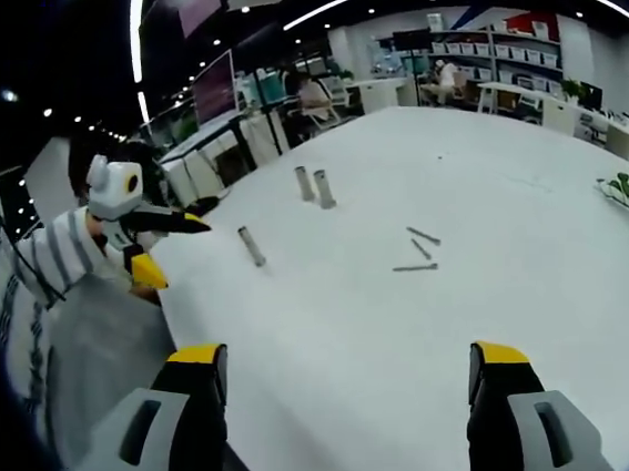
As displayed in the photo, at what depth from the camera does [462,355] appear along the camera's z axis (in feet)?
0.514

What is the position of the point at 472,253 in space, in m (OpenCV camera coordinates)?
(0.188, 0.020, 0.237)

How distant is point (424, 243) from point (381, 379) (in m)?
0.177

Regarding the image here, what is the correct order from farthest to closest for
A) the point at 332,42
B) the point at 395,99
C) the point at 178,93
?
the point at 332,42 → the point at 178,93 → the point at 395,99

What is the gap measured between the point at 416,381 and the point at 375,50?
6.149m

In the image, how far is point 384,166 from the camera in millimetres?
474

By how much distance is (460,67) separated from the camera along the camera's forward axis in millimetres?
3166

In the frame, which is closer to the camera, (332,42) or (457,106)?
(457,106)

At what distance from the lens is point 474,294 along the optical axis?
0.197 m

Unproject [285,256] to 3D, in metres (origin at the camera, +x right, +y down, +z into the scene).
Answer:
(-0.041, 0.030, 0.334)

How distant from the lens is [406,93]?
3152 millimetres

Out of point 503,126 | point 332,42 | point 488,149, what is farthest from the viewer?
point 332,42

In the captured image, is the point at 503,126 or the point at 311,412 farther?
the point at 503,126

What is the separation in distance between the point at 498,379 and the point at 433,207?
308mm

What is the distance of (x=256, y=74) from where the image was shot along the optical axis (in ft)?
5.347

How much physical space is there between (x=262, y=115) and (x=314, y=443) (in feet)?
7.420

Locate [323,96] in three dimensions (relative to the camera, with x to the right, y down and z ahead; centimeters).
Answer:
(5.7, -145.1, 215.7)

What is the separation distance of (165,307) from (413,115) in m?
0.988

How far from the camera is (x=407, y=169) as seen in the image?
0.438m

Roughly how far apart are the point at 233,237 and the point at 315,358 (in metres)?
0.286

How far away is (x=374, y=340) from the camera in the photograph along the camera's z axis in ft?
0.655

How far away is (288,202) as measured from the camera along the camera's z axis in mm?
458
